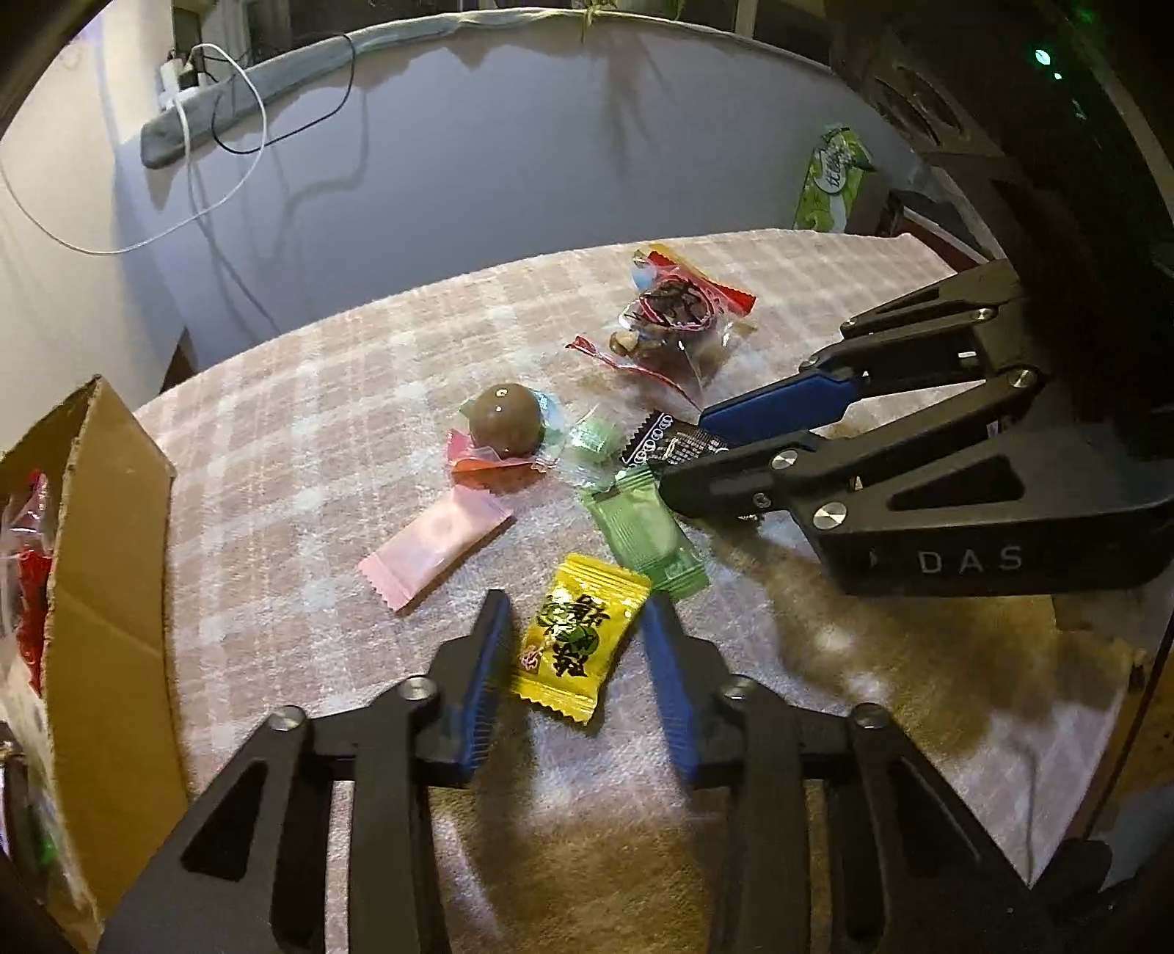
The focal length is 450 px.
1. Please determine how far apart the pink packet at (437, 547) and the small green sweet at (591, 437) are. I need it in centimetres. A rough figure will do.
6 centimetres
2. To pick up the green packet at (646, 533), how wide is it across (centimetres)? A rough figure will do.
2 centimetres
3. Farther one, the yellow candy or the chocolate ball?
the chocolate ball
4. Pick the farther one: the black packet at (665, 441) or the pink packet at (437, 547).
the black packet
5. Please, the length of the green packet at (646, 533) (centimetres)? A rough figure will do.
4 centimetres
